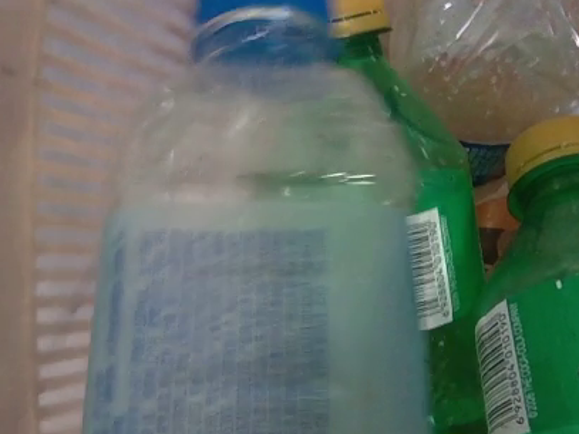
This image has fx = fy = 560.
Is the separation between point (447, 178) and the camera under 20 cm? Yep.
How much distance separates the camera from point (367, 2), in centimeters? 15.7
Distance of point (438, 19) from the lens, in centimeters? 16.0
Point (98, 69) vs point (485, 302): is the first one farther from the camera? Nope.
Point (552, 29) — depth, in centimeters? 15.6
